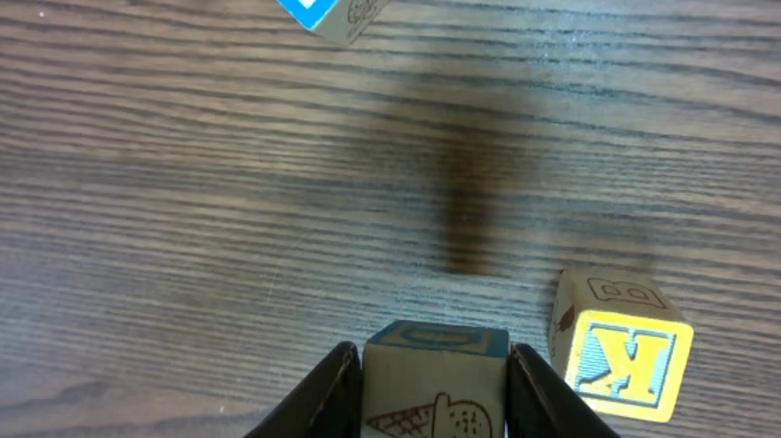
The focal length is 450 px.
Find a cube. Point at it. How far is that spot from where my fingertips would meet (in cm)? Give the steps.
Where the fingertips would meet: at (432, 368), depth ≈ 9.5 cm
Cube: at (620, 334), depth ≈ 11.7 cm
Forward = object depth - fingertip depth = 11.7 - 9.5 = 2.2 cm
Right of the fingertips ≈ 4.9 cm
Down from the fingertips ≈ 0.0 cm
Straight-line distance = sqrt(forward^2 + right^2 + down^2) = sqrt(2.2^2 + 4.9^2 + 0.0^2) = 5.4 cm
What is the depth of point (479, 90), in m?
0.138
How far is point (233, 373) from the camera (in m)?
0.171
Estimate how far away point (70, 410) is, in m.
0.185
